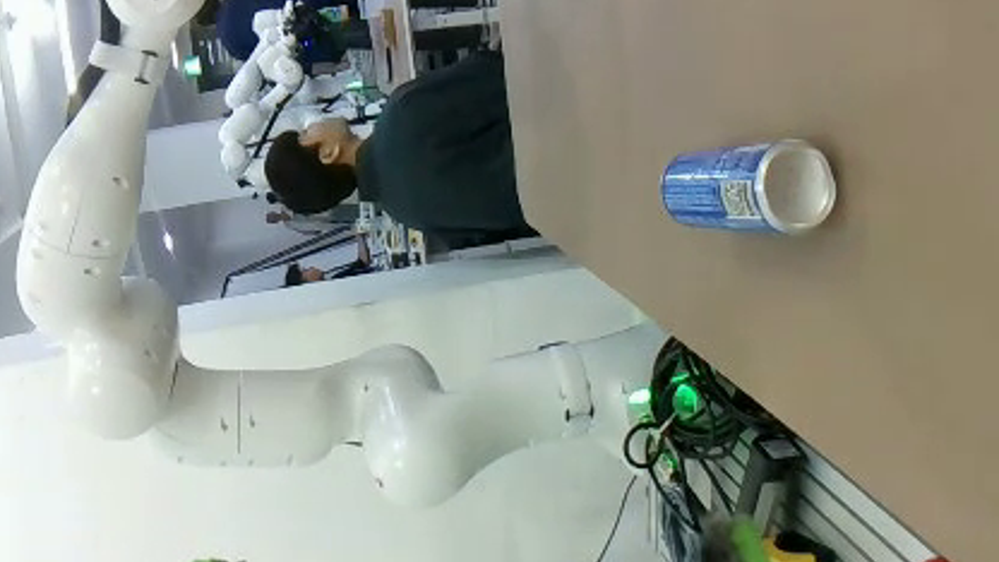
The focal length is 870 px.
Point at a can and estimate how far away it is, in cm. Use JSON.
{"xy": [776, 186], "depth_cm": 46.5}
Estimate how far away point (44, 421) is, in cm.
184.6
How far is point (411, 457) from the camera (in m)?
0.913
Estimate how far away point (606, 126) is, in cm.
78.7
